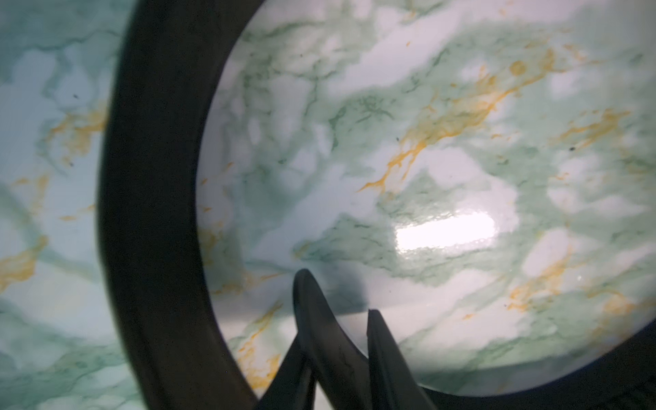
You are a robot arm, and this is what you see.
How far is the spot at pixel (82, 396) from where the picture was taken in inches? I'd say 4.5 inches.
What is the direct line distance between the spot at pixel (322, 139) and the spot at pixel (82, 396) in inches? They're about 6.6 inches apart.
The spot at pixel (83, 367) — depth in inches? Around 4.3 inches.
